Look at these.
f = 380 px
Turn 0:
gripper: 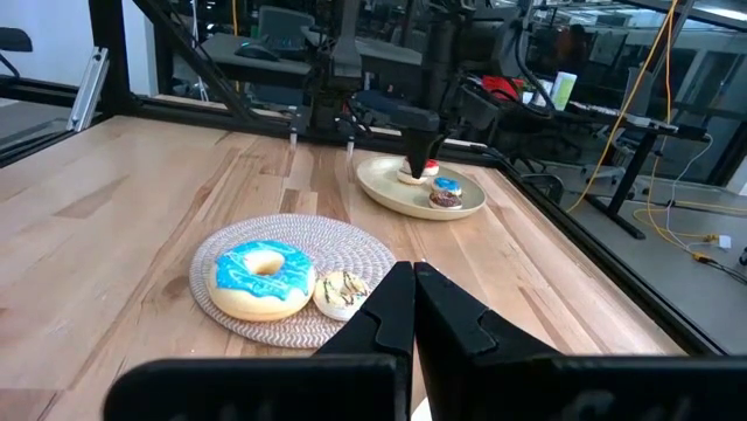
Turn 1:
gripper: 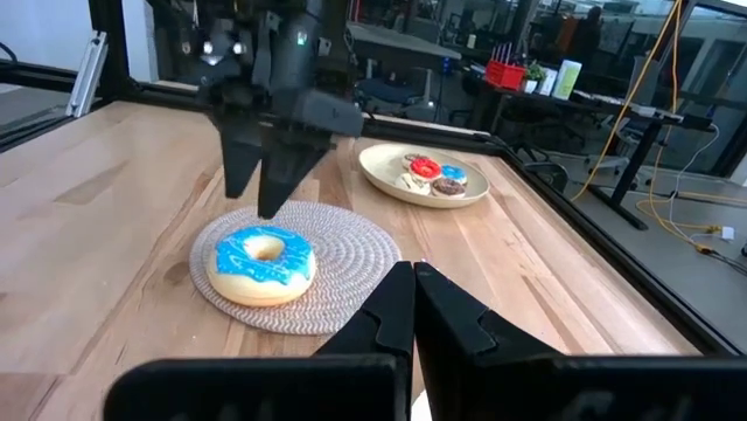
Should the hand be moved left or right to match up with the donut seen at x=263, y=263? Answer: Left
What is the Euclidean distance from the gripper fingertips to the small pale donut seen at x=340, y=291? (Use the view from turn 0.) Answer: About 215 mm
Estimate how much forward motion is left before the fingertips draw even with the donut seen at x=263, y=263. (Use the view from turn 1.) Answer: About 165 mm
